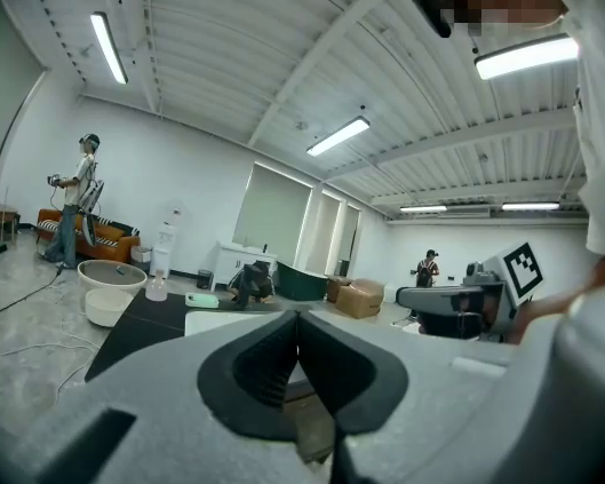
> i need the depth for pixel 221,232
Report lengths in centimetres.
Around 302.8 cm.
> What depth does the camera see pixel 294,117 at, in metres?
Approximately 2.187 m.
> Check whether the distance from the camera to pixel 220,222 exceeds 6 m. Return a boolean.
false
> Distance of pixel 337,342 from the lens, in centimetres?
7.4 cm, roughly.
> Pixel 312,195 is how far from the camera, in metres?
About 4.077 m.
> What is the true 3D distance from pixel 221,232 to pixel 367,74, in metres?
I get 3.221 m.
